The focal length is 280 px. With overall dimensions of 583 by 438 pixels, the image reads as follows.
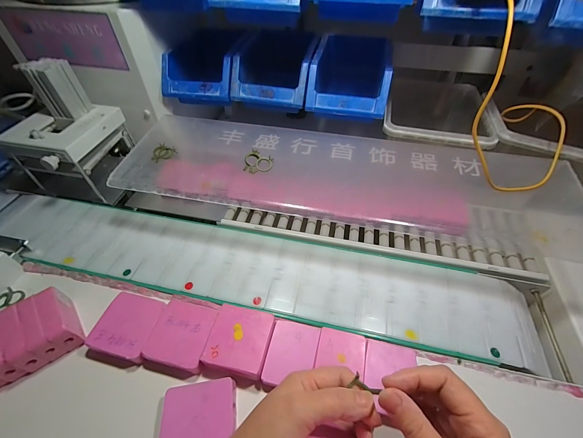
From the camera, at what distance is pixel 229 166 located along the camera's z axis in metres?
0.39

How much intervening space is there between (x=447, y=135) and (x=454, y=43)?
203 millimetres

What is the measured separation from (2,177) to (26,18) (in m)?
0.28

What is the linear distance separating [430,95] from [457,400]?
0.54m

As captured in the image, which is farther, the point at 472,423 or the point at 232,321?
the point at 232,321

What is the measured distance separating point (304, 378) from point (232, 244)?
228 mm

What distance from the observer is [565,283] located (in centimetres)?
38.6

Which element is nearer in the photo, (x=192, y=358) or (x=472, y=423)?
(x=472, y=423)

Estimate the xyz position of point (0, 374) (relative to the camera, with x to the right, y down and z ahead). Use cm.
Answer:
(-30.3, 16.2, 29.0)

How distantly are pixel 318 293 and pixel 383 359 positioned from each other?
10.5 centimetres

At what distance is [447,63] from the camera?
507mm

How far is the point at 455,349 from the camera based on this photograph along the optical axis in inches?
12.70

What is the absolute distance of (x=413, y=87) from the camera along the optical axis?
1.797 feet

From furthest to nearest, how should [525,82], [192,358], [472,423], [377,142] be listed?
1. [525,82]
2. [377,142]
3. [192,358]
4. [472,423]

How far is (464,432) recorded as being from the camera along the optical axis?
0.19 m

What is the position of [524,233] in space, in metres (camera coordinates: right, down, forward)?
(0.368, 0.022, 0.439)

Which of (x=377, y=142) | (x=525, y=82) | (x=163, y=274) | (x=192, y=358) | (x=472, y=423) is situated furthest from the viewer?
(x=525, y=82)

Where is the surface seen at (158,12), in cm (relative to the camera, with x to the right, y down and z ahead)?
(-20.2, -31.3, 42.3)

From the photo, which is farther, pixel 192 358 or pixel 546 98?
pixel 546 98

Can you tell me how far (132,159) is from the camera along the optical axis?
16.03 inches

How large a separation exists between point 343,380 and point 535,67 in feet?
1.89

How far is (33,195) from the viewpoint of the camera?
0.50m

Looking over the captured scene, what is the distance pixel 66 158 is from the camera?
0.41 metres
